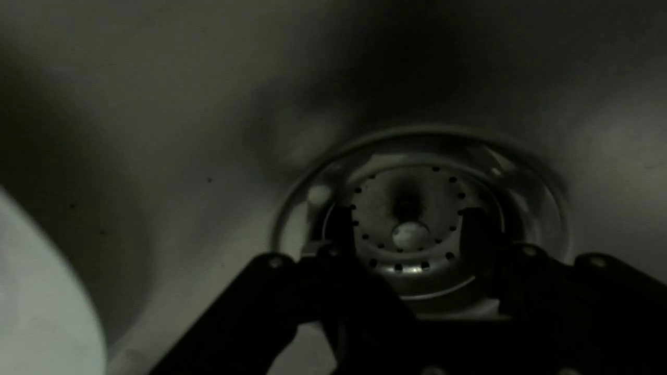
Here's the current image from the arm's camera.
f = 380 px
Where in the image can you see a plug? Write null for anything that's not in the picture.
x=410, y=235
Looking at this photo, what's the depth of the drain @ x=546, y=216? Write null for anything that's not in the picture.
approx. 139 millimeters
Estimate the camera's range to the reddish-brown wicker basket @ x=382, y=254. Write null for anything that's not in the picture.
null
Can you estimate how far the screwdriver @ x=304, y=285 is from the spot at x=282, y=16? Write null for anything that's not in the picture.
null
